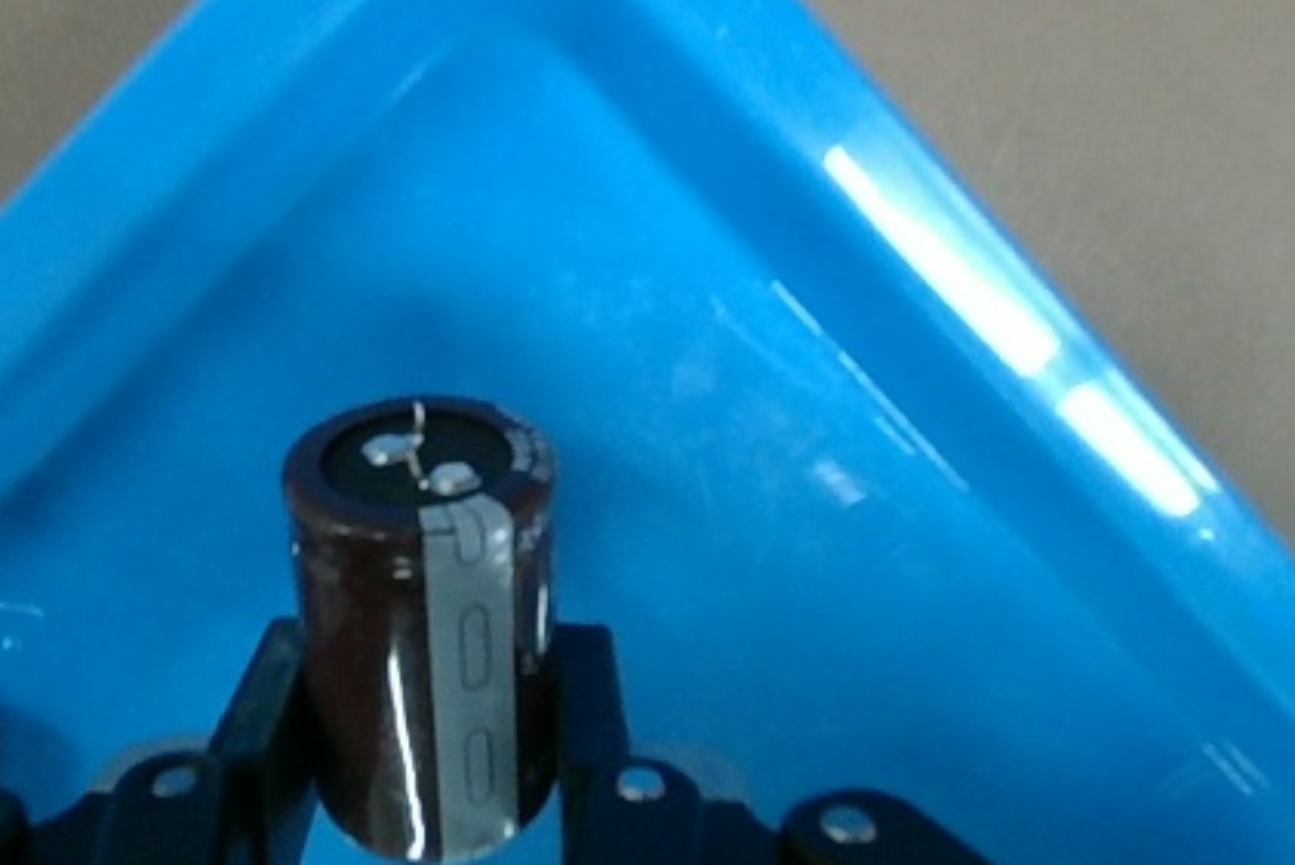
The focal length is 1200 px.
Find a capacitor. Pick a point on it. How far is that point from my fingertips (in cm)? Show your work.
Where the fingertips would meet: at (436, 732), depth ≈ 16.4 cm
Capacitor: at (422, 546), depth ≈ 12.2 cm
Forward = object depth − fingertip depth = 12.2 − 16.4 = -4.2 cm
Right of the fingertips ≈ 0.1 cm
Down from the fingertips ≈ -3.5 cm
Total distance = √(forward² + right² + down²) = √((-4.2)² + 0.1² + (-3.5)²) = 5.5 cm
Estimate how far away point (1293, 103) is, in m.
0.17
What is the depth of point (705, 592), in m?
0.18
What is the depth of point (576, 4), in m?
0.15
